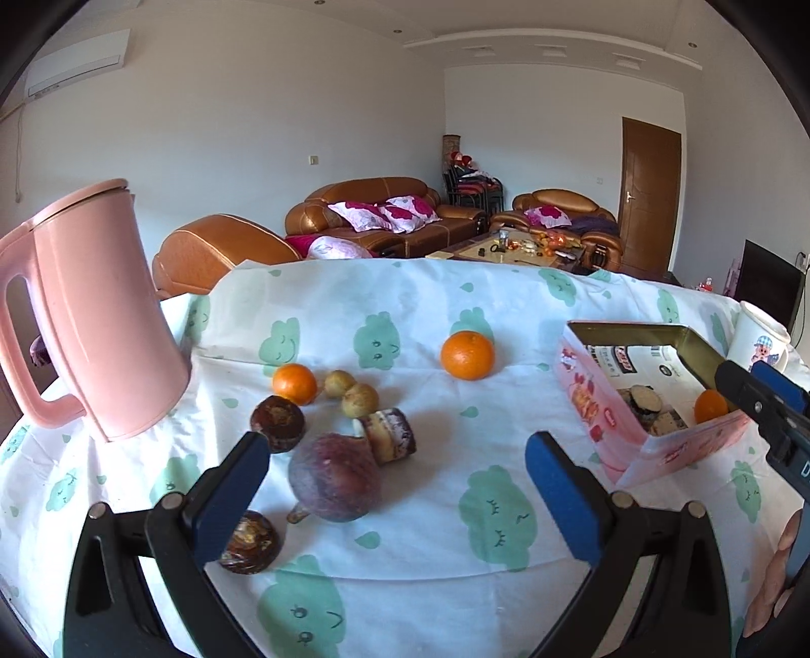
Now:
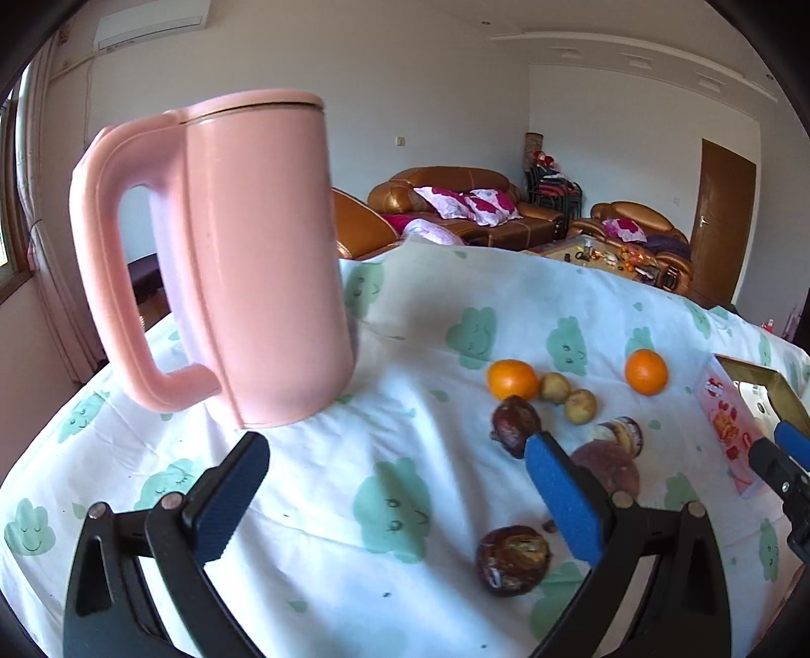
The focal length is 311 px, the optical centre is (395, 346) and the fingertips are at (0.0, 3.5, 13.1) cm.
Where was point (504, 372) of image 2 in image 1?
[279, 376]
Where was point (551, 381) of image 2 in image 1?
[328, 379]
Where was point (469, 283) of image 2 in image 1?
[280, 298]
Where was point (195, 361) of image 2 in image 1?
[68, 391]
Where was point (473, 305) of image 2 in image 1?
[280, 318]
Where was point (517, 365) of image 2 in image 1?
[290, 368]
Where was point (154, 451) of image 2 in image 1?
[58, 464]
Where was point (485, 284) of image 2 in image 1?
[294, 296]
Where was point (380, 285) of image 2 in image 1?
[208, 313]
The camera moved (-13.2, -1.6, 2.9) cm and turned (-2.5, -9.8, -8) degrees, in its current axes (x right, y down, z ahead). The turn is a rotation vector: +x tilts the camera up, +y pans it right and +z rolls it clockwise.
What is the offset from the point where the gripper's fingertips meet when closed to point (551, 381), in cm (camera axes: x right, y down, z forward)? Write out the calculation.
Match in image 1: (328, 379)
Lens distortion: too large to triangulate
Estimated depth ≈ 21.5 cm
Right of the camera ≈ 11.8 cm
Down from the camera ≈ 2.7 cm
From the fingertips = (right, down, depth) - fingertips = (11.8, 2.7, 21.5) - (0.0, 3.5, 13.1) = (11.8, -0.8, 8.4) cm
Between the fingers? no
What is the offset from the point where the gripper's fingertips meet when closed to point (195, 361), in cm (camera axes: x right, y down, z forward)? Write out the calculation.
Match in image 1: (68, 391)
Lens distortion: too large to triangulate
Estimated depth ≈ 17.1 cm
Right of the camera ≈ -13.0 cm
Down from the camera ≈ 1.0 cm
From the fingertips = (right, down, depth) - fingertips = (-13.0, 1.0, 17.1) - (0.0, 3.5, 13.1) = (-13.0, -2.5, 4.0) cm
Between the fingers? no
